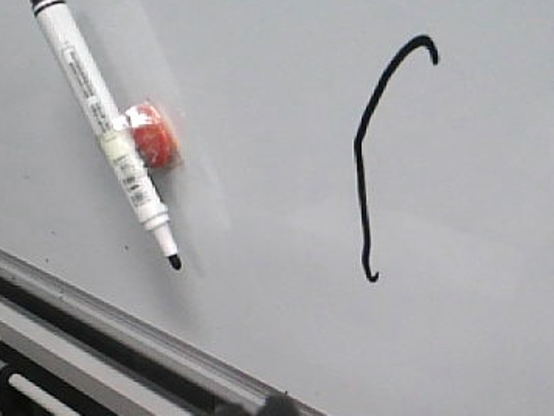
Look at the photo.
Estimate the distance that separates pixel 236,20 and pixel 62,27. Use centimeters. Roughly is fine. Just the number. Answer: 9
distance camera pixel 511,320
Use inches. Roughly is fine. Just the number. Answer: 10
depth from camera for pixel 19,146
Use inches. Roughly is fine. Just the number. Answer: 18
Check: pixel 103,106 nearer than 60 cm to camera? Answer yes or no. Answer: yes
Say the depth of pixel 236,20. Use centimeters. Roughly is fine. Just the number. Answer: 31
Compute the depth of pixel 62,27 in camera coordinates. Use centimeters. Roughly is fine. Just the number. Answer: 34
